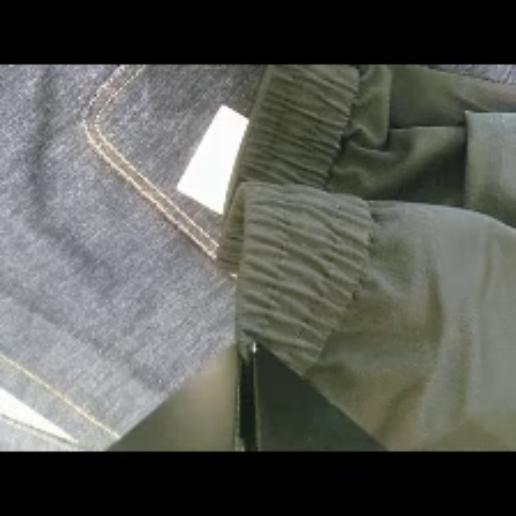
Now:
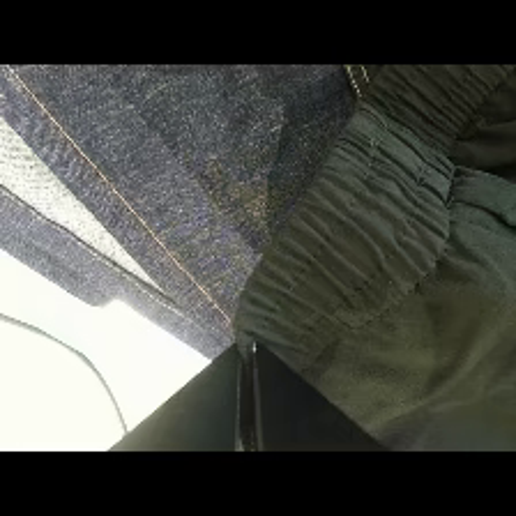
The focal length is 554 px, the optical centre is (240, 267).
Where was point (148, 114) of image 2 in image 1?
[28, 301]
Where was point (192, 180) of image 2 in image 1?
[81, 345]
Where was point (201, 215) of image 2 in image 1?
[97, 372]
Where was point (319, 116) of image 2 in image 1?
[175, 273]
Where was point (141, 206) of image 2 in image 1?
[42, 374]
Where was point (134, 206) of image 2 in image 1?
[36, 375]
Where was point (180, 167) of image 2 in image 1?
[67, 336]
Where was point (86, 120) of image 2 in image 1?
out of view
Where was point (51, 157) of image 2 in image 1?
out of view
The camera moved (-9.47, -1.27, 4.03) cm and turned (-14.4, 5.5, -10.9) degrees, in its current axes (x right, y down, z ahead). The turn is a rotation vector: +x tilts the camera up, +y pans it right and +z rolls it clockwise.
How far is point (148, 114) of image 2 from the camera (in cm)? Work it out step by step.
Match in image 1: (28, 301)
Lens distortion: small
Corrected for the turn = (28, 301) rotated by (14.4, -5.5, 10.9) degrees = (-31, 110)
Parallax in x = -31 - 148 = -179 px
Pixels from centre = -31 - 240 = -271 px
Depth = (focal length * move right - pixels from centre * move ahead) / parallax = (554 * (-9.47) - (-271) * 4.03) / (-179) = (-5246.38 - (-1092.13)) / (-179) = -4154.25 / (-179) = 23.2 cm
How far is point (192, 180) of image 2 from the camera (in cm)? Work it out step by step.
Match in image 1: (81, 345)
Lens distortion: small
Corrected for the turn = (81, 345) rotated by (14.4, -5.5, 10.9) degrees = (22, 168)
Parallax in x = 22 - 192 = -170 px
Pixels from centre = 22 - 240 = -218 px
Depth = (focal length * move right - pixels from centre * move ahead) / parallax = (554 * (-9.47) - (-218) * 4.03) / (-170) = (-5246.38 - (-878.54)) / (-170) = -4367.84 / (-170) = 25.7 cm
